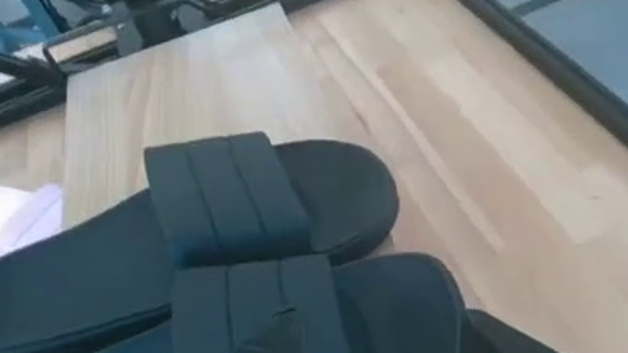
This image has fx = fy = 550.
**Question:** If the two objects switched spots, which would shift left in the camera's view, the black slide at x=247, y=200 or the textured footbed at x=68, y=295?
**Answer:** the black slide

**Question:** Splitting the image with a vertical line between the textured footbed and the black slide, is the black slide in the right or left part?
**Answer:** right

